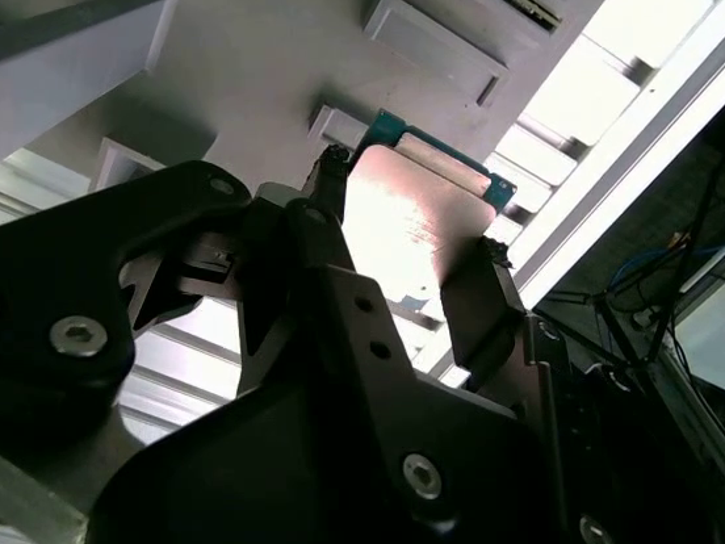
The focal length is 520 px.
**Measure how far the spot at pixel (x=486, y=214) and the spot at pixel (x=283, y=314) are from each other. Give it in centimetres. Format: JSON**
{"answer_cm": 7.4}

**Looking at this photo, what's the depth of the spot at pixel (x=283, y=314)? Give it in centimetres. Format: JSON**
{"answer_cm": 9.4}

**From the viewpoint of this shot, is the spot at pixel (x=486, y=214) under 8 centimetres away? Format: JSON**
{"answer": false}

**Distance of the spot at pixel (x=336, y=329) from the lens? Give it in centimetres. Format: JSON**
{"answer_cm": 7.9}

